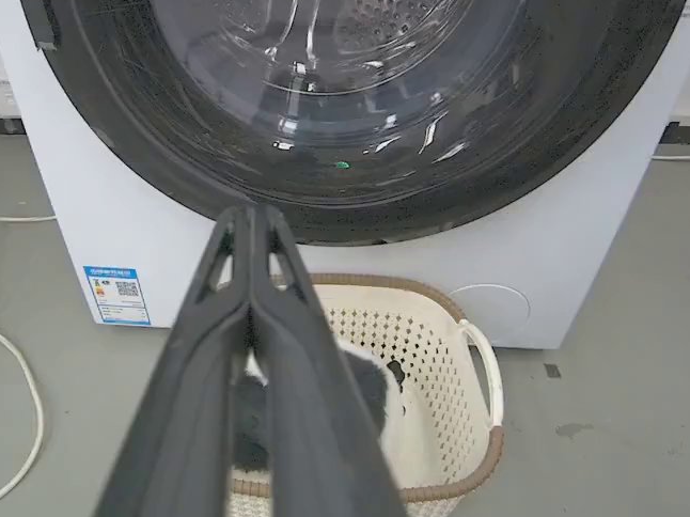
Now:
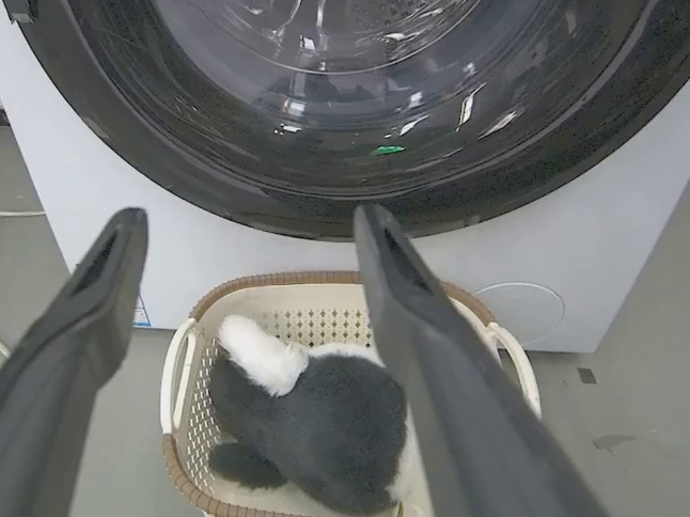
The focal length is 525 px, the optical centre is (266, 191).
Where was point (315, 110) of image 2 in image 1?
[305, 128]
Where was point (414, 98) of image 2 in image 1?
[390, 120]
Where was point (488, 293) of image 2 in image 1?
[461, 293]
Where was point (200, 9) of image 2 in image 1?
[203, 38]
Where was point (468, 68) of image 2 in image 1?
[434, 97]
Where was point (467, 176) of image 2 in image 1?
[437, 188]
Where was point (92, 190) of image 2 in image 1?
[101, 198]
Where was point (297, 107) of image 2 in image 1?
[290, 125]
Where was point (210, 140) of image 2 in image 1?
[211, 154]
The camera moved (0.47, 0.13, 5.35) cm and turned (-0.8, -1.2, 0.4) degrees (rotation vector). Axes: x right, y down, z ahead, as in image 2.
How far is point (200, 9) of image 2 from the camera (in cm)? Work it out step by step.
Same point in image 1: (203, 38)
Lens distortion: small
Corrected for the turn = (203, 38) rotated by (0.8, 1.2, -0.4) degrees = (213, 31)
Shift in y = 31 - 9 = 22 px
Pixels from centre = 31 - 191 = -160 px
Depth = (focal length × move down - pixels from centre × move ahead) / shift = (525 × 0.13 - (-160) × 5.35) / 22 = (68.25 - (-856)) / 22 = 924.25 / 22 = 42.0 cm
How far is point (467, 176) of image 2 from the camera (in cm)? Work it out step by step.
Same point in image 1: (437, 188)
Lens distortion: small
Corrected for the turn = (437, 188) rotated by (0.8, 1.2, -0.4) degrees = (449, 179)
Shift in x = 449 - 467 = -18 px
Pixels from centre = 449 - 266 = 183 px
Depth = (focal length × move right - pixels from centre × move ahead) / shift = (525 × 0.47 - 183 × 5.35) / (-18) = (246.75 - 979.05) / (-18) = -732.3 / (-18) = 40.7 cm
